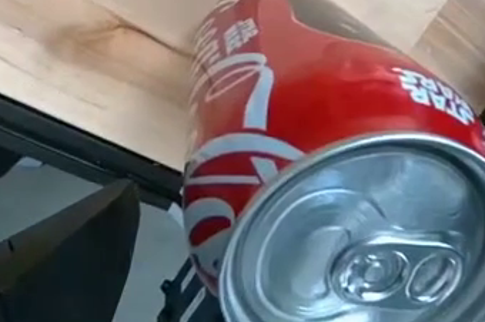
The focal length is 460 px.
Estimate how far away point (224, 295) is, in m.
0.078
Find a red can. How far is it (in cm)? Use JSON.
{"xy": [337, 205], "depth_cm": 7.5}
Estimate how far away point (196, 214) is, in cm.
8.6
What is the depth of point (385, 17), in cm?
19.4
